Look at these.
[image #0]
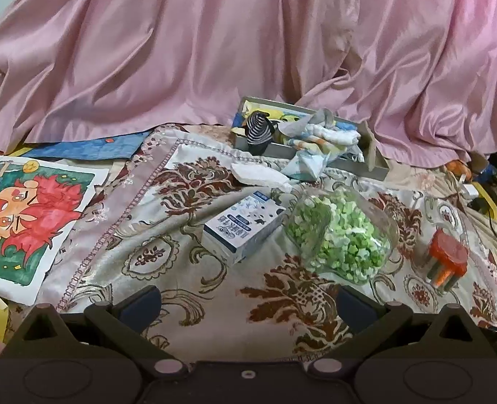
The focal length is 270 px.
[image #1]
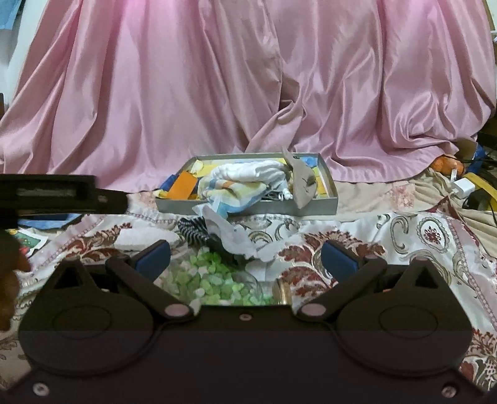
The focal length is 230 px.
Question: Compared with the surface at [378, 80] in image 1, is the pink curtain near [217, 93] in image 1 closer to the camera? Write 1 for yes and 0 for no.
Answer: 0

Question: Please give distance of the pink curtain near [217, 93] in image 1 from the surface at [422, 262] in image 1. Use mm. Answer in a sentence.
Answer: The direct distance between the pink curtain near [217, 93] in image 1 and the surface at [422, 262] in image 1 works out to 674 millimeters.

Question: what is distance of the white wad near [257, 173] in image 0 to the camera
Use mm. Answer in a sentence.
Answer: The white wad near [257, 173] in image 0 sits 441 millimeters from the camera.

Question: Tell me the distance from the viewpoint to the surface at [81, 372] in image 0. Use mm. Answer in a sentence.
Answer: Judging by eye, the surface at [81, 372] in image 0 is 47 millimeters from the camera.

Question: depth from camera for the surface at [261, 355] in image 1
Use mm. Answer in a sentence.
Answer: The range from the camera to the surface at [261, 355] in image 1 is 44 millimeters.

